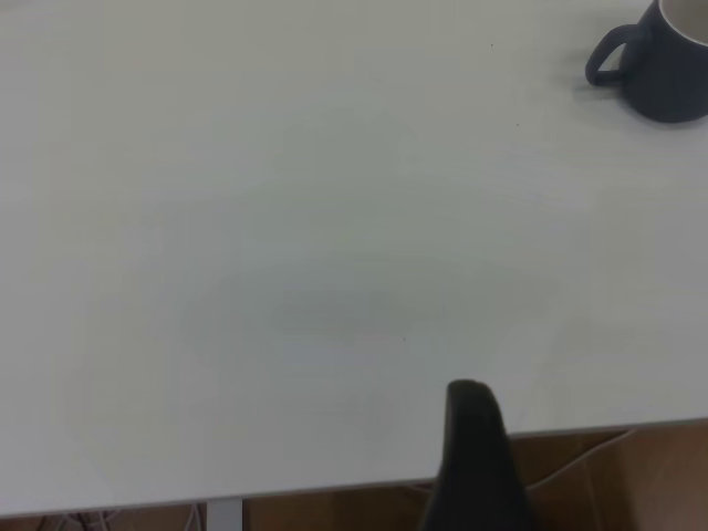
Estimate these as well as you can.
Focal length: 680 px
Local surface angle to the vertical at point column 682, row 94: 6 deg
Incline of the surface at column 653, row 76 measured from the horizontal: 84 deg
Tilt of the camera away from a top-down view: 26 deg
